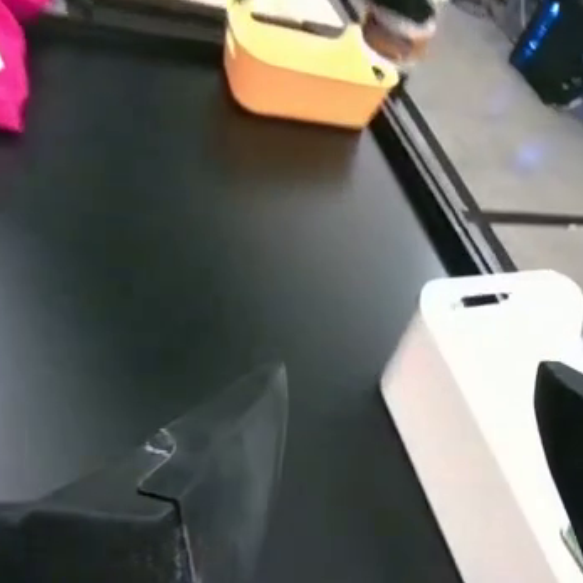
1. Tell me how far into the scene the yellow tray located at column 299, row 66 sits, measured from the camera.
47.6 centimetres from the camera.
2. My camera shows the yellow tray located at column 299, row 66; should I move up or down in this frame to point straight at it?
It has to go up to point at the yellow tray located at column 299, row 66.
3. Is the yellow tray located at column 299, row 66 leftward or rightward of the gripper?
Hmm, left.
